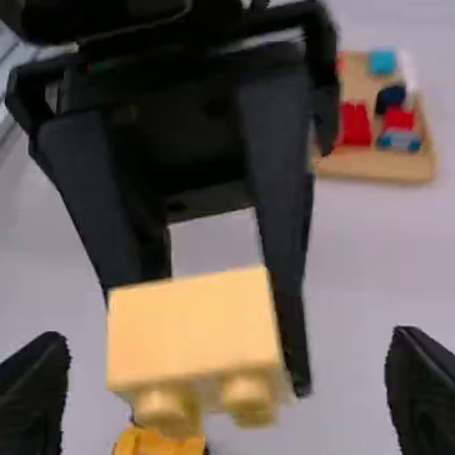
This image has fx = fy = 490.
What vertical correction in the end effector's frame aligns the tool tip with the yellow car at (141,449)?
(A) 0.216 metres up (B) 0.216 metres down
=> B
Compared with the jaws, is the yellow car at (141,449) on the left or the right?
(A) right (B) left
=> B
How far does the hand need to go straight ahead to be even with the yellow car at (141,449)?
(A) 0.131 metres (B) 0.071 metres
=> A
